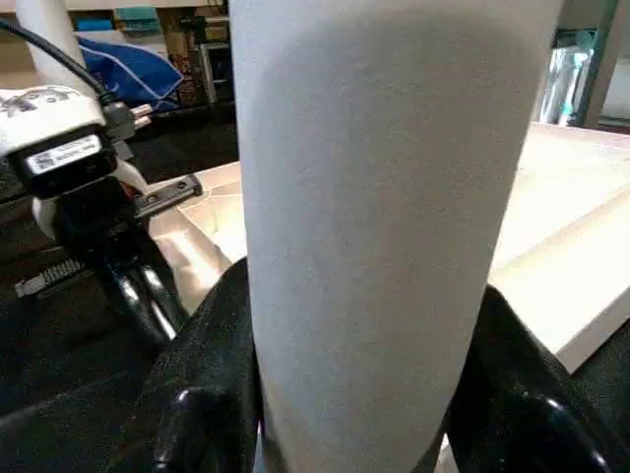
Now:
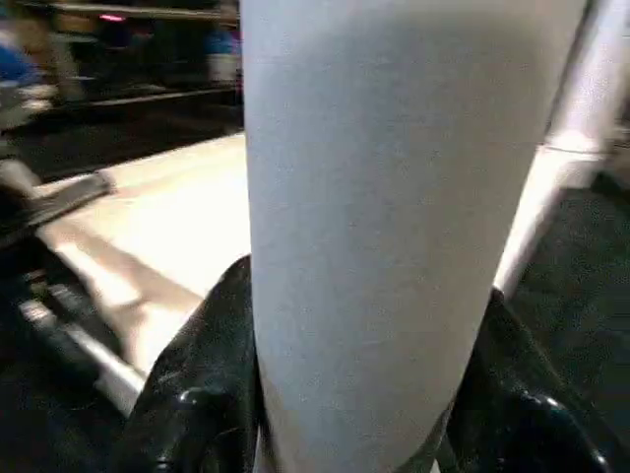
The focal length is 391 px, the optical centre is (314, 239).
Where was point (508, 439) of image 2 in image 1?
on the gripper
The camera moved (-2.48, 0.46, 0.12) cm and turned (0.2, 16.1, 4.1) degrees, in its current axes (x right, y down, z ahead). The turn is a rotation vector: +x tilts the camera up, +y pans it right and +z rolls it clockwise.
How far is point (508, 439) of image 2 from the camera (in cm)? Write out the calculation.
Same point in image 1: it moves with the camera, so can't triangulate
Estimated depth ≈ 6.1 cm
